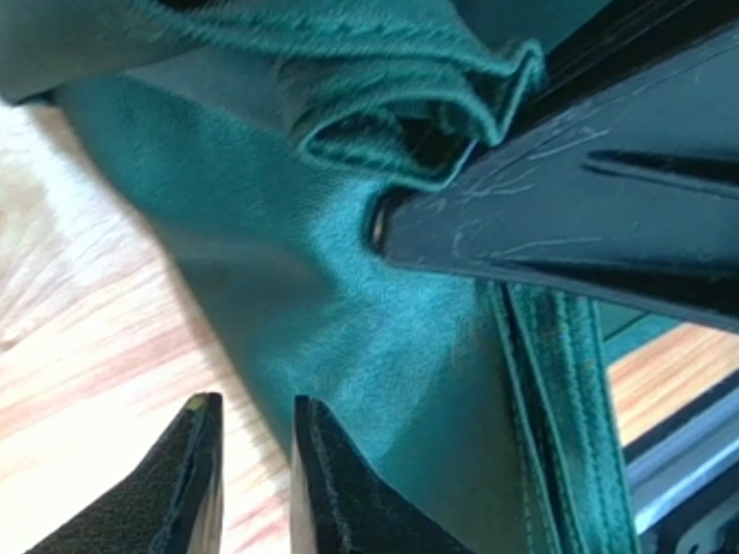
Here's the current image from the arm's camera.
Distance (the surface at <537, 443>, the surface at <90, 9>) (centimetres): 12.6
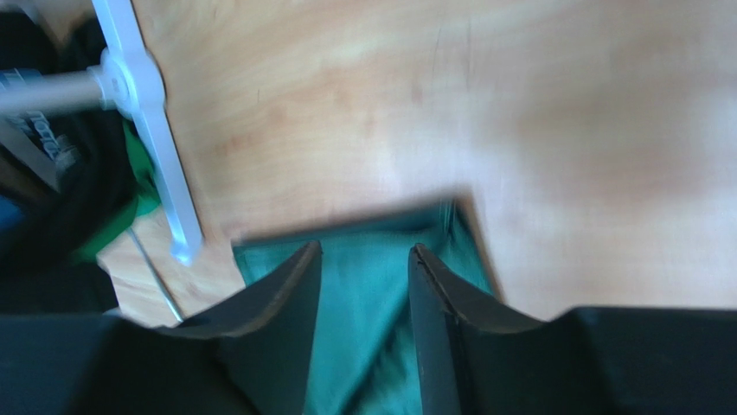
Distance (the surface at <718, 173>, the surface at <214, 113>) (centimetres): 32.0
